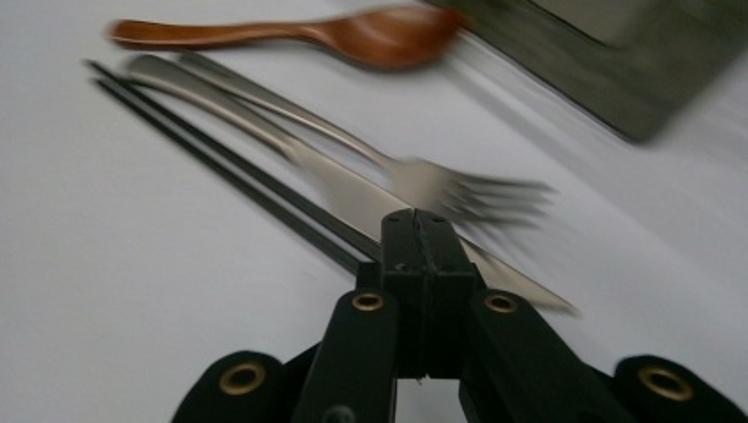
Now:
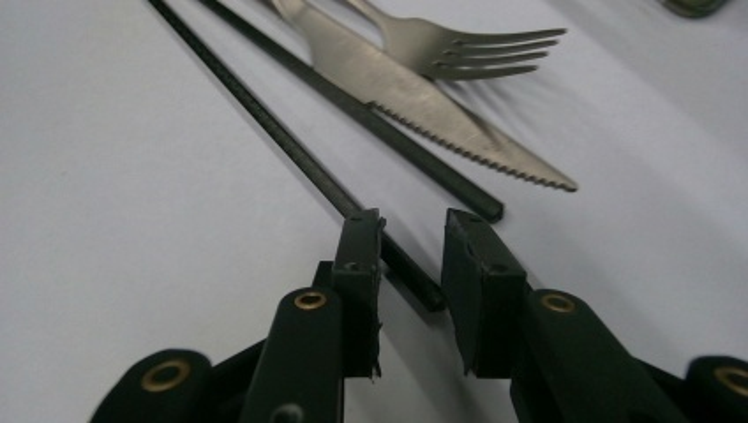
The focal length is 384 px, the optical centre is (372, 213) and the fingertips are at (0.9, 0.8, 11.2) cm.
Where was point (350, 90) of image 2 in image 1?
[366, 232]
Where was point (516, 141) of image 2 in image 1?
[517, 269]
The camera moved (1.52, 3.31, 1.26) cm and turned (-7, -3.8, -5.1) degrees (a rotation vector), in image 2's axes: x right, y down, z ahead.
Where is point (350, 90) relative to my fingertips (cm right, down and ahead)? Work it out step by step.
In image 1: (366, 232)
Lens distortion: small
Corrected for the turn = (366, 232) rotated by (7, 3.8, 5.1) degrees = (392, 186)
Shift in y = 186 − 90 = 96 px
Pixels from centre = 186 − 213 = -27 px
Depth = (focal length × move down − pixels from centre × move ahead) ÷ shift = (384 × 3.31 − (-27) × 1.26) ÷ 96 = (1271.04 − (-34.02)) ÷ 96 = 1305.06 ÷ 96 = 13.6 cm
Right of the camera = (x − centre x) × depth ÷ focal length = (350 − 372) × 13.6 ÷ 384 = -0.8 cm
Down from the camera = (y − centre y) × depth ÷ focal length = (90 − 213) × 13.6 ÷ 384 = -4.4 cm
Offset = (right, down, depth) − fingertips = (-0.8, -4.4, 13.6) − (0.9, 0.8, 11.2) = (-1.7, -5.2, 2.4) cm
Between the fingers? no
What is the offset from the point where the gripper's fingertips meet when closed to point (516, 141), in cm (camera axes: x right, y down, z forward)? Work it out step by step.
In image 1: (517, 269)
Lens distortion: small
Corrected for the turn = (517, 269) rotated by (7, 3.8, 5.1) degrees = (541, 237)
Shift in y = 237 − 141 = 96 px
Pixels from centre = 237 − 213 = 24 px
Depth = (focal length × move down − pixels from centre × move ahead) ÷ shift = (384 × 3.31 − 24 × 1.26) ÷ 96 = (1271.04 − 30.24) ÷ 96 = 1240.8 ÷ 96 = 12.9 cm
Right of the camera = (x − centre x) × depth ÷ focal length = (516 − 372) × 12.9 ÷ 384 = 4.8 cm
Down from the camera = (y − centre y) × depth ÷ focal length = (141 − 213) × 12.9 ÷ 384 = -2.4 cm
Offset = (right, down, depth) − fingertips = (4.8, -2.4, 12.9) − (0.9, 0.8, 11.2) = (3.9, -3.2, 1.7) cm
Between the fingers? no
